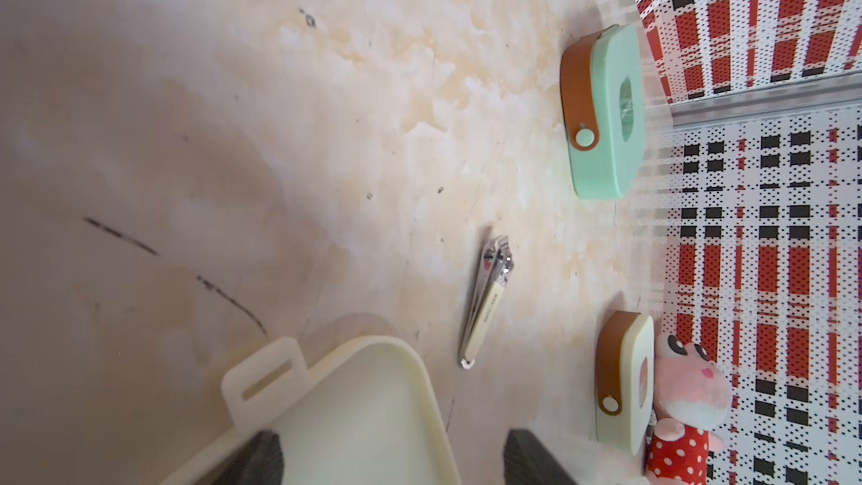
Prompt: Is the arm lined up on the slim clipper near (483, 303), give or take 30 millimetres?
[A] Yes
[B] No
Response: [B]

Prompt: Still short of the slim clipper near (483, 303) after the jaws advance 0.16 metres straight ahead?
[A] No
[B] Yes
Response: [A]

